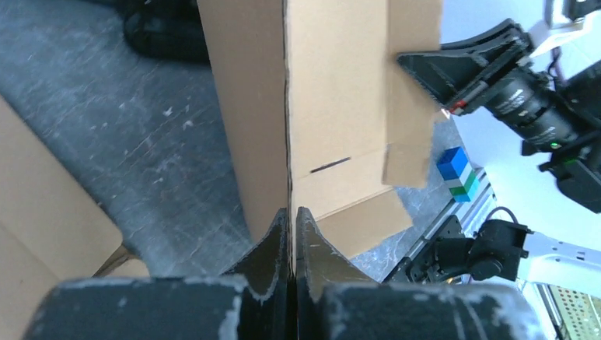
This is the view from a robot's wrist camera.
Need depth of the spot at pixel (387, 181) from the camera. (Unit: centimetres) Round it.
Approximately 46 centimetres
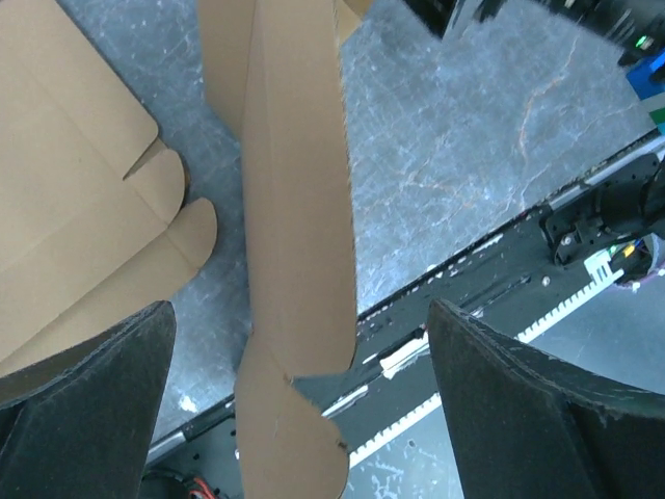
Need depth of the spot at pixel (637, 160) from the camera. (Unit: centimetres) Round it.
Approximately 60 centimetres
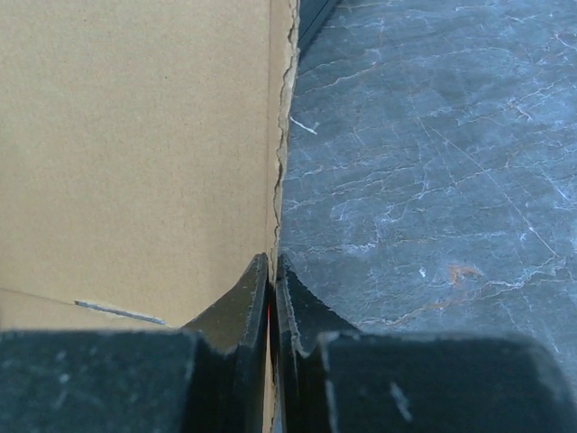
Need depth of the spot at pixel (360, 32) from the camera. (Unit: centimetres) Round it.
Approximately 34 centimetres
